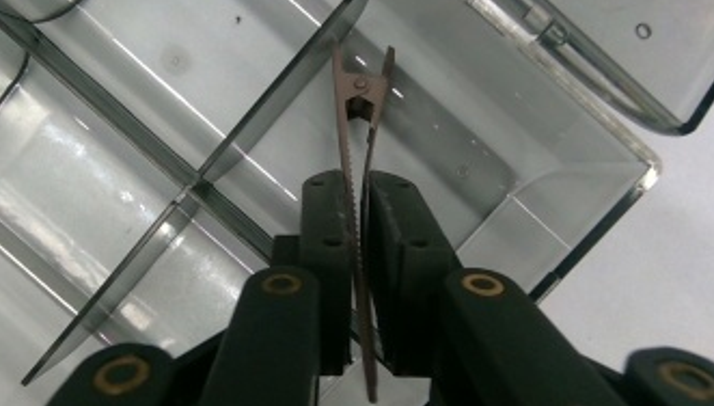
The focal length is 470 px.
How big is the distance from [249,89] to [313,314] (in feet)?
0.245

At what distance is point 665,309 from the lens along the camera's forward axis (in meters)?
0.132

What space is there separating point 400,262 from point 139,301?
0.085 m

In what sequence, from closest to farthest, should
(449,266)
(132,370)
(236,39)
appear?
(132,370) → (449,266) → (236,39)

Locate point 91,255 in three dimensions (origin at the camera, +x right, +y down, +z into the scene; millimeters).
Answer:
(-72, 14, 122)

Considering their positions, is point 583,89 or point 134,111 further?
point 134,111

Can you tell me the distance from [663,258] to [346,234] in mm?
96

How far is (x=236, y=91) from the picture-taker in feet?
0.389

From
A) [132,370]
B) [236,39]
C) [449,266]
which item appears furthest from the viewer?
[236,39]

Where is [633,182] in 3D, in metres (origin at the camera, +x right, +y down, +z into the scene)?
(0.045, -0.003, 0.081)

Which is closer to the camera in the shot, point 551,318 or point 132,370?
point 132,370

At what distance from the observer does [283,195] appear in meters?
0.123

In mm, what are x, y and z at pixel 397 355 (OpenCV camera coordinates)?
(6, 25, 77)

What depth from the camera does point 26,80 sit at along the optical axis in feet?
0.378

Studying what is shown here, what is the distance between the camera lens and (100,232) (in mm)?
121

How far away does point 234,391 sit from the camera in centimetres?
4.9

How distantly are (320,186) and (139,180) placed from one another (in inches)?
2.14

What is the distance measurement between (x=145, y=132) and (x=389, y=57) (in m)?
0.066

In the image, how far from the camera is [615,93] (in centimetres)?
8.0

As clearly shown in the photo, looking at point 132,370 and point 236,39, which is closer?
point 132,370

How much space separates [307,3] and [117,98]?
0.055 meters

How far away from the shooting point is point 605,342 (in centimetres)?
13.2

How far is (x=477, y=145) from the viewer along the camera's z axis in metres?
0.124
